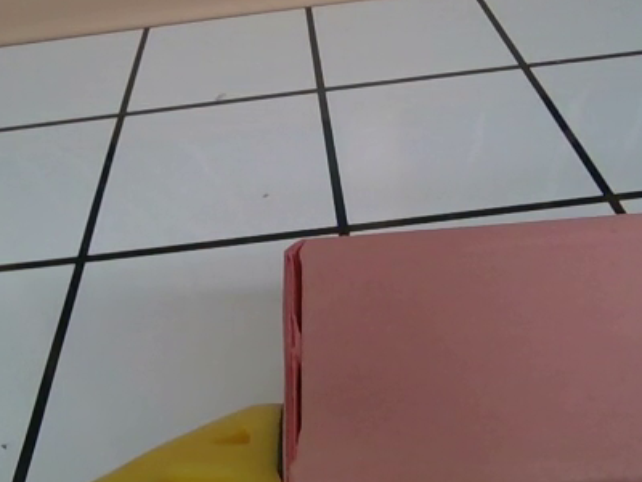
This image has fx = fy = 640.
Question: need distance the upright pink wall near (543, 367) to the spot at pixel (209, 251)
[cm] No need to be exact.
Answer: 18 cm

Question: I'd like to know which is nearer the camera: the spot at pixel (458, 479) or the spot at pixel (209, 251).
Answer: The spot at pixel (458, 479)

Question: Where along the depth axis is the upright pink wall near (543, 367), counting from the camera, in cm? No need to be exact.
Answer: 7 cm

Question: What's the camera's distance to the spot at pixel (435, 391), in cm? No need to be exact.
Answer: 7 cm

Question: Tell me how far into the scene the spot at pixel (178, 283) sits, measured from the camera. [cm] No need to be exact.
Answer: 22 cm

Question: how much behind the spot at pixel (347, 384) is the spot at pixel (516, 156)
[cm] No need to be exact.
Answer: 19 cm

Question: Looking at this photo, what's the depth of the spot at pixel (514, 367), in cm? No need to be exact.
Answer: 7 cm

